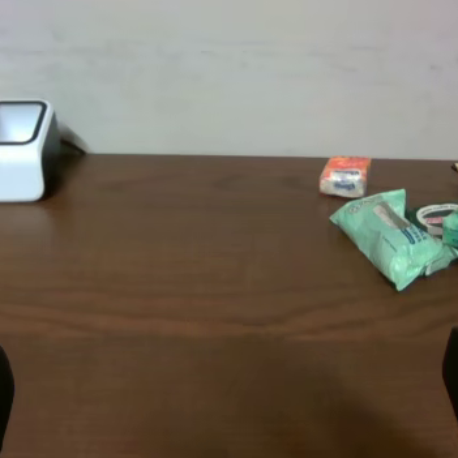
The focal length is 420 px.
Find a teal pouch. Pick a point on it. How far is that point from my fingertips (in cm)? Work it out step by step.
Where the fingertips would meet: pixel (217, 376), depth ≈ 9.5 cm
Teal pouch: pixel (409, 255), depth ≈ 36.3 cm
Forward = object depth − fingertip depth = 36.3 − 9.5 = 26.8 cm
Right of the fingertips ≈ 16.5 cm
Down from the fingertips ≈ -0.6 cm
Distance = √(forward² + right² + down²) = √(26.8² + 16.5² + (-0.6)²) = 31.5 cm
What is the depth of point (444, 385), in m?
0.09
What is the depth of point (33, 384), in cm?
28.2
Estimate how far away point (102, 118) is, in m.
0.59
